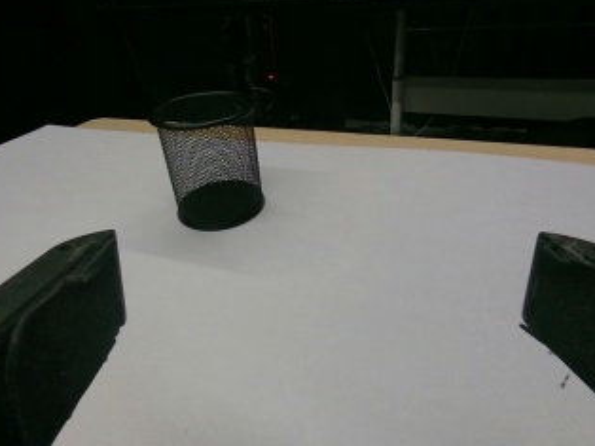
Query: For a two-finger grasp, how wide is the cup seen at [215, 162]? Reply in plain English.
Result: Around 7.4 centimetres across.
Query: What's the camera's distance to the cup seen at [215, 162]? Reply in plain English.
Result: Approximately 33.0 centimetres.
Query: Longest side of the cup seen at [215, 162] — how long? Reply in plain English.
Result: 12.5 centimetres or so.
